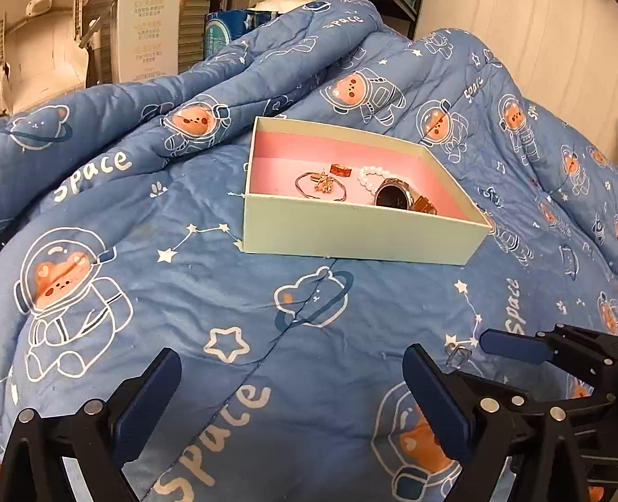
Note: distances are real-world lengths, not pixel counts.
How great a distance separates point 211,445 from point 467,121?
1.639 feet

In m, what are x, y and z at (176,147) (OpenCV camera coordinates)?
(-0.125, -0.102, 0.234)

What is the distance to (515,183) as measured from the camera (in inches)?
15.68

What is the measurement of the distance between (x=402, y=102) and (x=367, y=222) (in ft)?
0.853

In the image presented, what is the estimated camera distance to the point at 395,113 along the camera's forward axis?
342mm

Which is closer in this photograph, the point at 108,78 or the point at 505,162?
the point at 505,162

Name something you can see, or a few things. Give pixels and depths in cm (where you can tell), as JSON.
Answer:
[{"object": "pale green box", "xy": [362, 234], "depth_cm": 19.2}, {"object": "ring", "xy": [457, 355]}, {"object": "pearl bracelet", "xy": [368, 175]}, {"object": "white carton", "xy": [147, 25]}, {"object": "thin bangle", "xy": [300, 186]}, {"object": "watch", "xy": [392, 196], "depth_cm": 24.0}]

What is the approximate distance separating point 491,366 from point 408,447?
0.314 feet

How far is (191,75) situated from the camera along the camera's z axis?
263 millimetres

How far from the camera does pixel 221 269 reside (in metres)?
0.171

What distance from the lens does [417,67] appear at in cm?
30.8

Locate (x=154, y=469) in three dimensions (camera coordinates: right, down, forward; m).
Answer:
(-0.065, 0.092, 0.077)

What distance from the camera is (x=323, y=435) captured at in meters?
0.111

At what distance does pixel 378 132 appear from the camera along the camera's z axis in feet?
1.158

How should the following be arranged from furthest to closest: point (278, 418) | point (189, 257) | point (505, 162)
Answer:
point (505, 162)
point (189, 257)
point (278, 418)

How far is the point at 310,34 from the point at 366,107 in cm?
15.3

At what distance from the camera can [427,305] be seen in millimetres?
187

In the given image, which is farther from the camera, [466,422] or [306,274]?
[306,274]
